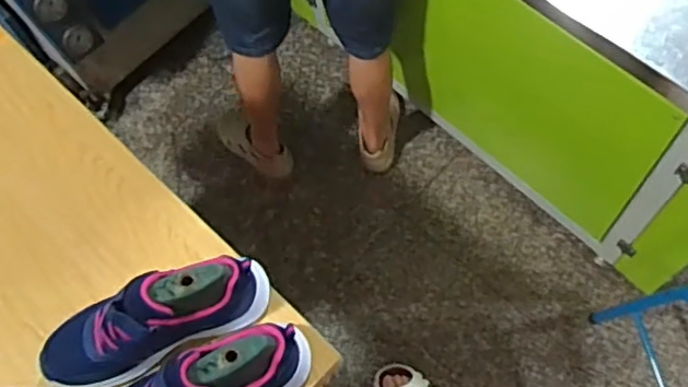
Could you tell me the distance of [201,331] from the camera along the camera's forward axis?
2.311 feet

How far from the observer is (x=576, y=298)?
146.2 centimetres

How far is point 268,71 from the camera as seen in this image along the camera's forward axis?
1383mm

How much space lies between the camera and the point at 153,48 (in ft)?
5.779

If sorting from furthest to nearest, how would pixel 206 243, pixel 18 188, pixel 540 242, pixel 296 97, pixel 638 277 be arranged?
pixel 296 97
pixel 540 242
pixel 638 277
pixel 18 188
pixel 206 243

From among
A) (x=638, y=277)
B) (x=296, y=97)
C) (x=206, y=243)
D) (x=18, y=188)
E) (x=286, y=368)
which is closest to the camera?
(x=286, y=368)

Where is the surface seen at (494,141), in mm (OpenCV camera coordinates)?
(376, -127, 1595)

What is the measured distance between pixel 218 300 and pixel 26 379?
0.967 ft

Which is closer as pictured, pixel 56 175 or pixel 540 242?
pixel 56 175

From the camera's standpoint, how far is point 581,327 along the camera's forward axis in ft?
4.708

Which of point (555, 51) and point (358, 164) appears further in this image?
point (358, 164)

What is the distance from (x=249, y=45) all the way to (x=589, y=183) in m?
0.828

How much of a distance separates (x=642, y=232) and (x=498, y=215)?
37.5cm

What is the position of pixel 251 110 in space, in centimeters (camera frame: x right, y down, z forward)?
(-19.3, -17.6, 142.9)

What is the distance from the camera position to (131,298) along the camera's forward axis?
2.216ft

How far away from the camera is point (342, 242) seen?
1641 mm

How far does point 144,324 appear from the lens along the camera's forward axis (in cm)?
67.1

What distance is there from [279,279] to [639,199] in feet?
2.686

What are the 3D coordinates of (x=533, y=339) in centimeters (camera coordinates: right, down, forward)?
(42.7, 32.8, 144.1)

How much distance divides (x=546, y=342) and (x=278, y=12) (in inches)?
35.48

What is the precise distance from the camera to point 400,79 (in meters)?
1.621

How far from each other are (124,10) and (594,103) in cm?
108.6

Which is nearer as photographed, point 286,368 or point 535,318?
point 286,368
